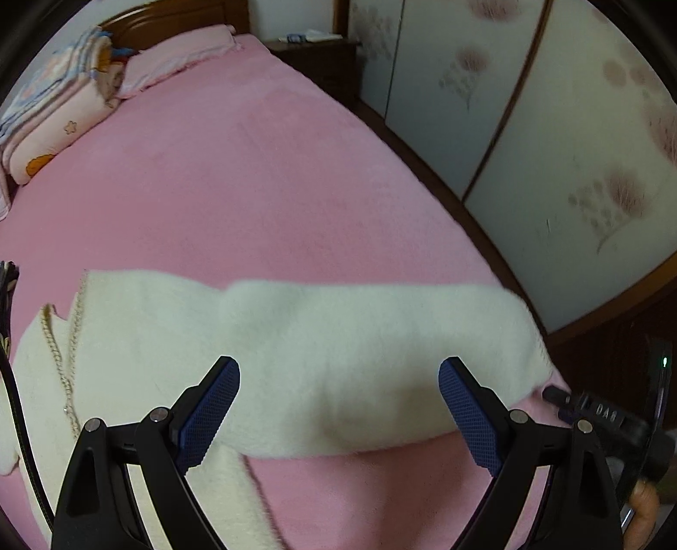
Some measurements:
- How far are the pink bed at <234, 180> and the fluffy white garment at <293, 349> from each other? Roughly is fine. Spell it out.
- twenty-nine centimetres
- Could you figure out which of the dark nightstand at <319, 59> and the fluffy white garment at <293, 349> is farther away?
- the dark nightstand
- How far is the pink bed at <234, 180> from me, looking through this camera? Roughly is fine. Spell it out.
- thirty-eight centimetres
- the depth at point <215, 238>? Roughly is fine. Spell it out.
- thirty-two centimetres
